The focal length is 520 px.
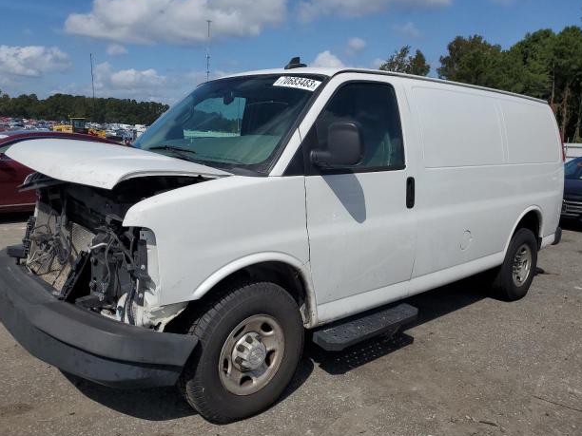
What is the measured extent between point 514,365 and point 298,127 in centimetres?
267

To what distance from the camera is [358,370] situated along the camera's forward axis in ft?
13.2

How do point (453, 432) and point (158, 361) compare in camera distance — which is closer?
point (158, 361)

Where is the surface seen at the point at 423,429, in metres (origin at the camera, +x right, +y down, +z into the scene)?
(0.83, 1.33, 3.27)

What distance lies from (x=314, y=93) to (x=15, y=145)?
88.3 inches

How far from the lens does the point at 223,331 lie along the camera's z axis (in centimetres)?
296

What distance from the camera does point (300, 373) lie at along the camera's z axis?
154 inches

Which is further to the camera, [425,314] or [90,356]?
[425,314]

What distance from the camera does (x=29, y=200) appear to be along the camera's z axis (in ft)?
30.5

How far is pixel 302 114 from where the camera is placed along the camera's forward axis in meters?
3.38

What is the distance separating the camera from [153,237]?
270 cm

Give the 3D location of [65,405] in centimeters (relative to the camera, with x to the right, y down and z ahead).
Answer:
(-145, 120, 334)

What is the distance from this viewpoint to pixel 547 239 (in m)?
6.19

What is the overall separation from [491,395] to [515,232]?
2383mm

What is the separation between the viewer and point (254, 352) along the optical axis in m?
3.15

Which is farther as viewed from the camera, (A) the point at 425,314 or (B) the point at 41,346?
(A) the point at 425,314

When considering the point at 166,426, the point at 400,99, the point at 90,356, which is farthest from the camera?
the point at 400,99

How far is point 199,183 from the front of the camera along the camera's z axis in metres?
2.90

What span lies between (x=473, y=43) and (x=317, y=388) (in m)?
54.6

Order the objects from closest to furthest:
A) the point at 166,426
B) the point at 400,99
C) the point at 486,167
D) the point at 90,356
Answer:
1. the point at 90,356
2. the point at 166,426
3. the point at 400,99
4. the point at 486,167

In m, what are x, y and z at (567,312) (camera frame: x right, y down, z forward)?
(2.98, 1.02, 5.65)

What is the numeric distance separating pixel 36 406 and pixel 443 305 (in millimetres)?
4110

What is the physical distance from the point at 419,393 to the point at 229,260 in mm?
1789
